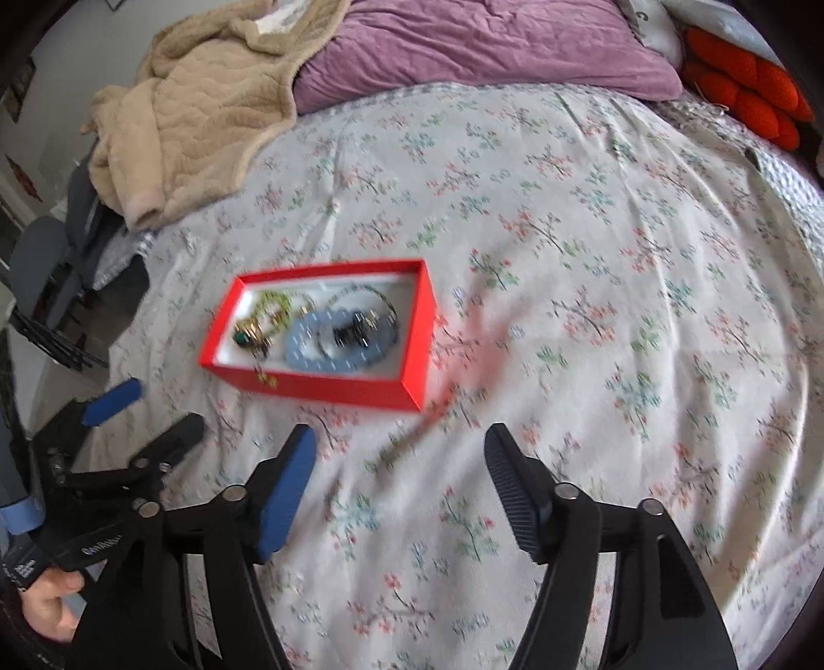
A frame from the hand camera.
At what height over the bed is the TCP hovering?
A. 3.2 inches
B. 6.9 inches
A
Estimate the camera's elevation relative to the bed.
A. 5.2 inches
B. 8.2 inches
B
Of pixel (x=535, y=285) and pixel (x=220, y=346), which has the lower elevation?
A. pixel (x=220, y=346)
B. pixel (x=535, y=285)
B
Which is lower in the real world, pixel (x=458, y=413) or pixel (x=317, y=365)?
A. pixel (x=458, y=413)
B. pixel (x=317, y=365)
A
